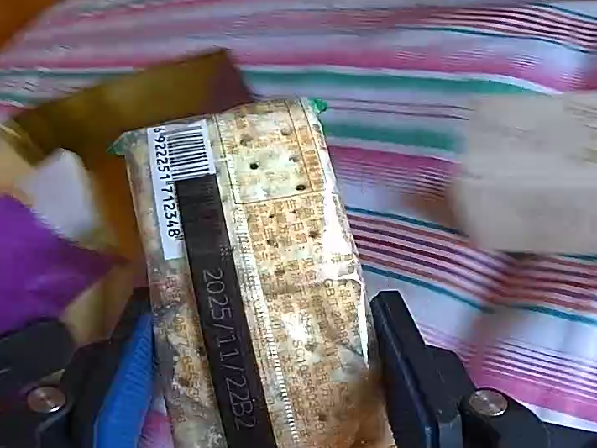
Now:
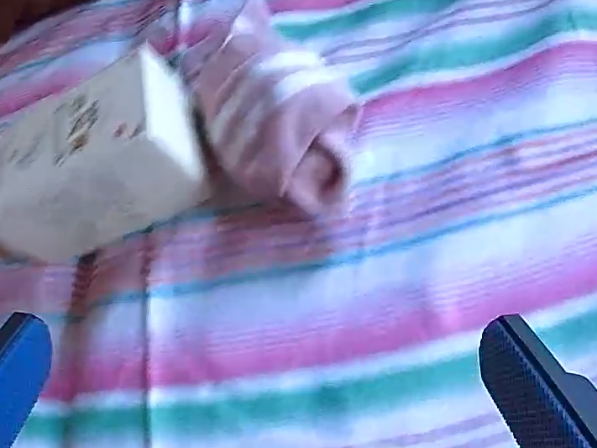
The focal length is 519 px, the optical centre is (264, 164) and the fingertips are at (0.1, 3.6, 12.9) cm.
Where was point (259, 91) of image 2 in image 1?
out of view
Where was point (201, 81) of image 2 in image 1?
out of view
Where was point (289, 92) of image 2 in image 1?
out of view
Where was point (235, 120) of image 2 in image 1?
out of view
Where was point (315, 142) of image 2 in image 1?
out of view
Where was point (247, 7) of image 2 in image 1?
out of view
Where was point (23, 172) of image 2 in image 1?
[525, 156]
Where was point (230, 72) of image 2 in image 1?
out of view
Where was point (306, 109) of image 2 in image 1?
out of view
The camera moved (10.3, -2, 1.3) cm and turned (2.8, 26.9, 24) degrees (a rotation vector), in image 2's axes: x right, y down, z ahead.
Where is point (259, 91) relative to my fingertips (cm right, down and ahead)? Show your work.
In image 1: out of view, so can't triangulate
Depth by eye ≈ 19.5 cm
Right of the camera = (x - centre x) * depth / focal length = (259 - 264) * 19.5 / 519 = -0.2 cm
Down from the camera = (y - centre y) * depth / focal length = (91 - 164) * 19.5 / 519 = -2.7 cm
From the fingertips = (right, down, depth) - fingertips = (-0.2, -2.7, 19.5) - (0.1, 3.6, 12.9) = (-0.3, -6.3, 6.6) cm
Between the fingers? no
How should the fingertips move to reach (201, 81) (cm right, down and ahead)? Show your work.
In image 1: out of view, so can't triangulate
Depth by eye ≈ 21.9 cm
Right of the camera = (x - centre x) * depth / focal length = (201 - 264) * 21.9 / 519 = -2.7 cm
Down from the camera = (y - centre y) * depth / focal length = (81 - 164) * 21.9 / 519 = -3.5 cm
From the fingertips = (right, down, depth) - fingertips = (-2.7, -3.5, 21.9) - (0.1, 3.6, 12.9) = (-2.8, -7.1, 9.0) cm
Between the fingers? no
